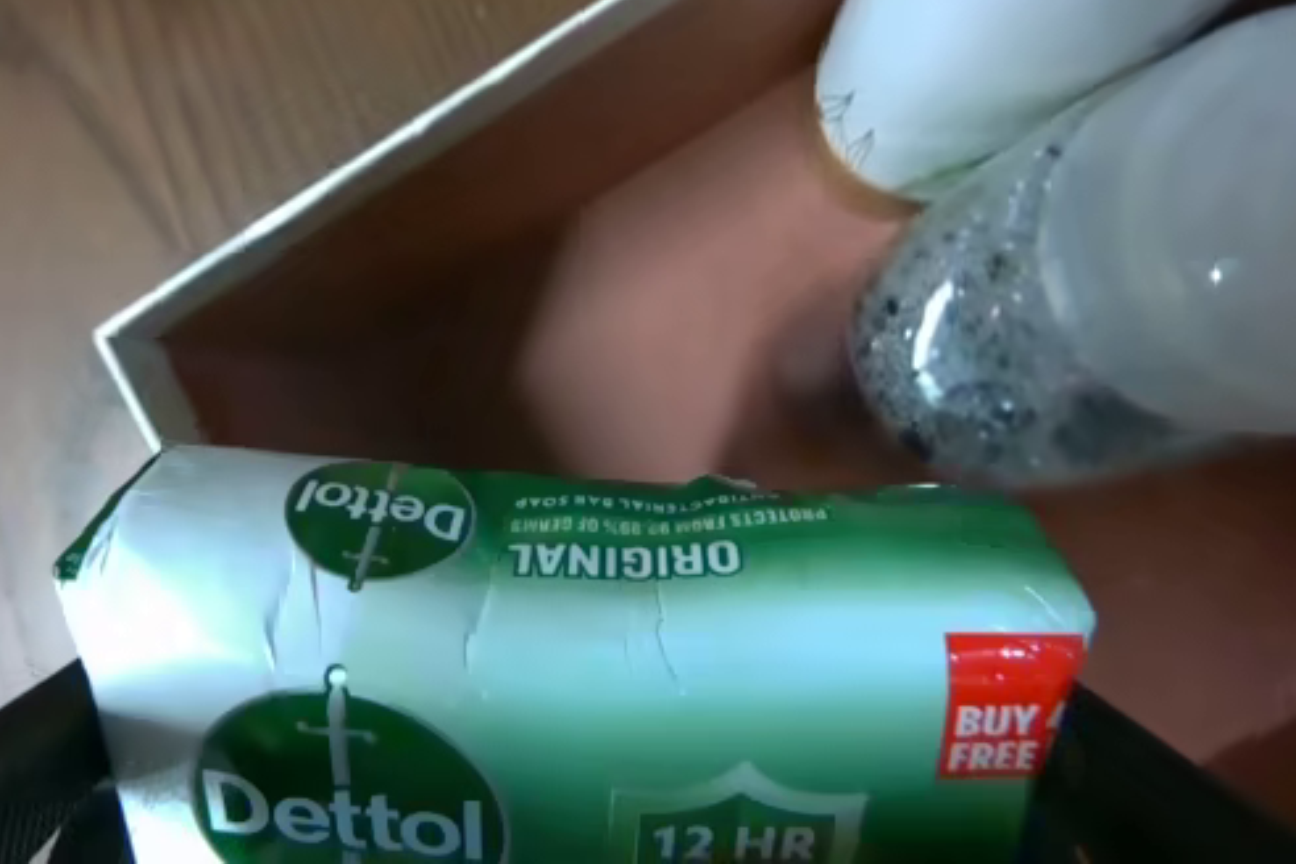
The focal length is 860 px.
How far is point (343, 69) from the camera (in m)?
0.219
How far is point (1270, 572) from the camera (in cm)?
19.5
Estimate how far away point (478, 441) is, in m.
0.214
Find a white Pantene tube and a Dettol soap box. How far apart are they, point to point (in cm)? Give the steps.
White Pantene tube: at (1007, 9), depth ≈ 11.1 cm
Dettol soap box: at (433, 665), depth ≈ 6.7 cm
Offset across the image ≈ 9.8 cm
Depth offset = 11.1 - 6.7 = 4.4 cm
Straight-line distance = √(offset across the image² + depth offset²) = √(9.8² + 4.4²) = 10.7 cm
